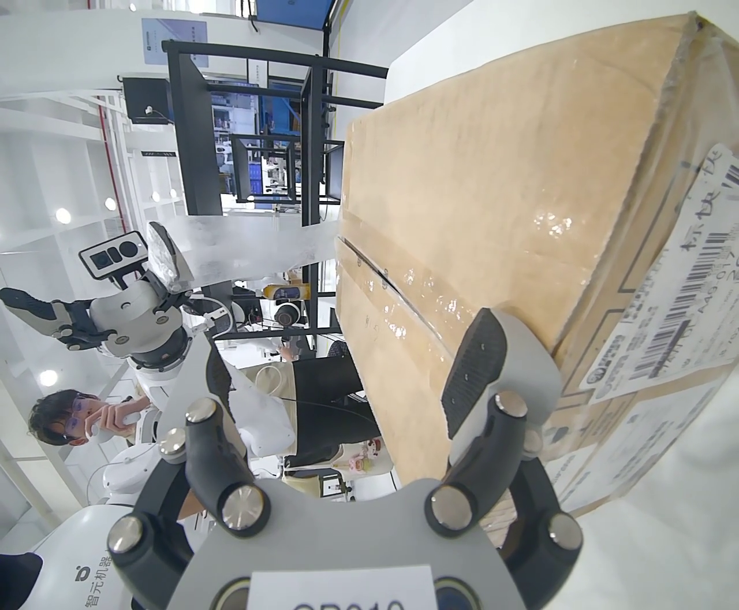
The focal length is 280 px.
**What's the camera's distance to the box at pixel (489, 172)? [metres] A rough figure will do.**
~0.10 metres

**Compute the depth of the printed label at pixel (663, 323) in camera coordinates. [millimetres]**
~83 millimetres

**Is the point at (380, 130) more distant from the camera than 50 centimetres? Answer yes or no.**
no

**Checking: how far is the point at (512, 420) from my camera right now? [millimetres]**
~70 millimetres

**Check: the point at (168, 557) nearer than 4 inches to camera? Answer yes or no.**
yes

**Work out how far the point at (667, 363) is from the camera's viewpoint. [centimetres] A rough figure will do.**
~10 centimetres

